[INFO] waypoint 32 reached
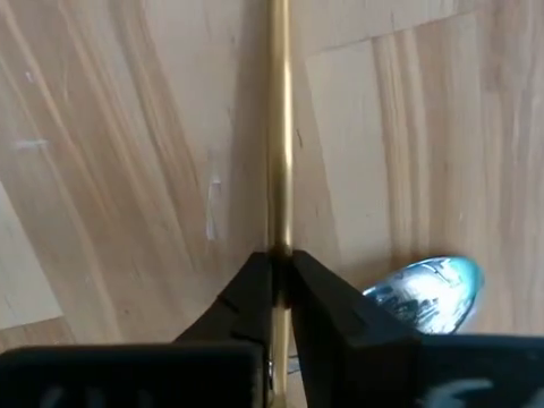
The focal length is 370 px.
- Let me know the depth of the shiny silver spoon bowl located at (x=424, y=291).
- Roughly 10.7 cm.
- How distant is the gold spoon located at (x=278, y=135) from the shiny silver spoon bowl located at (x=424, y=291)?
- Roughly 6.1 cm.
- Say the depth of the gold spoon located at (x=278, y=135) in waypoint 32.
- Roughly 9.0 cm.
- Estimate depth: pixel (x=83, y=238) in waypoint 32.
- Roughly 9.5 cm.
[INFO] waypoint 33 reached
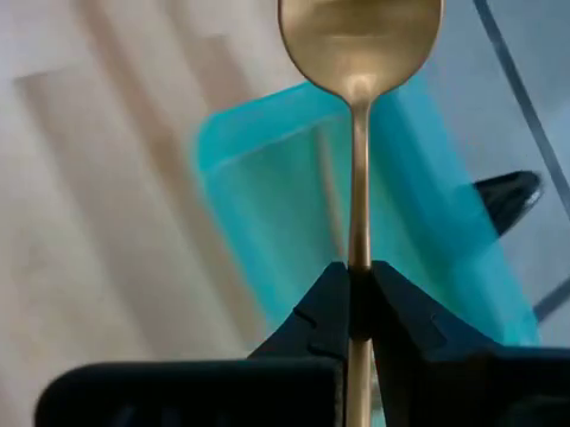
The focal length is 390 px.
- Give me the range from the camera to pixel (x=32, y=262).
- Roughly 19.8 cm.
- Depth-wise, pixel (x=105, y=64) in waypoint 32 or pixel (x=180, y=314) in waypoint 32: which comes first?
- Pixel (x=105, y=64) in waypoint 32.
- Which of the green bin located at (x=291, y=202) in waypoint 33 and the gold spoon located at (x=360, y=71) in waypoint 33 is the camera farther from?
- The green bin.
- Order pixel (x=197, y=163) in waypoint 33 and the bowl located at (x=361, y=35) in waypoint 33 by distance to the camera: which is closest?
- The bowl located at (x=361, y=35) in waypoint 33.
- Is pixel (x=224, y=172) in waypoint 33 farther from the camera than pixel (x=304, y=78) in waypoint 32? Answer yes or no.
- Yes.
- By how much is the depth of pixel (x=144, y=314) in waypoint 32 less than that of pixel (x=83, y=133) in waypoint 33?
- 10.9 cm.
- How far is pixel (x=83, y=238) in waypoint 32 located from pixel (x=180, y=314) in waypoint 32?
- Roughly 3.5 cm.
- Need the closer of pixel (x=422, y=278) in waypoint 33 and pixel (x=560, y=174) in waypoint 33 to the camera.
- Pixel (x=422, y=278) in waypoint 33.
